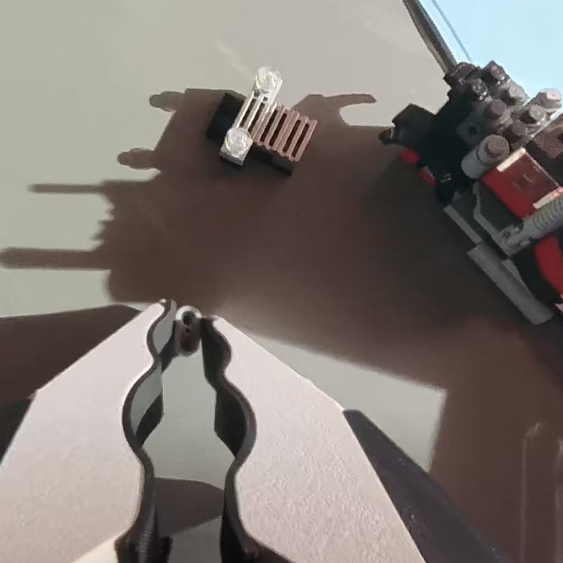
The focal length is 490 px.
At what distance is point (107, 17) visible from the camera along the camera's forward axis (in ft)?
0.59

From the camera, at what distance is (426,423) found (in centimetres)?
16.2

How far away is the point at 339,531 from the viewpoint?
70mm

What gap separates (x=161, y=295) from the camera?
15.4 cm

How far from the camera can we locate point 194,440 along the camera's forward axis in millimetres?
142

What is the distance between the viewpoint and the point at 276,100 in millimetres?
185

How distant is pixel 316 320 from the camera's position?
0.538ft

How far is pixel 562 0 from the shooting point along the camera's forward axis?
22.8 cm
